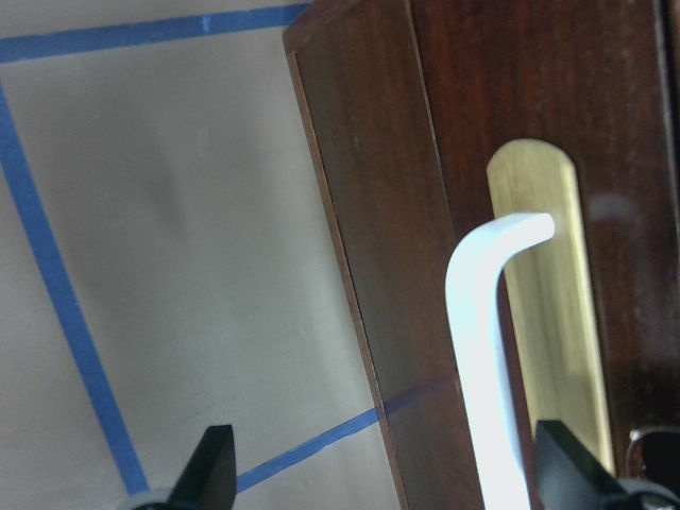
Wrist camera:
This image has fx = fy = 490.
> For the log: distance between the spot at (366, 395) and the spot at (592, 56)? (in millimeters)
238
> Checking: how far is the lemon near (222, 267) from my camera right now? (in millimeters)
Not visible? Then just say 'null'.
null
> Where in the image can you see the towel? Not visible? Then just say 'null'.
null
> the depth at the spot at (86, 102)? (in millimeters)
228
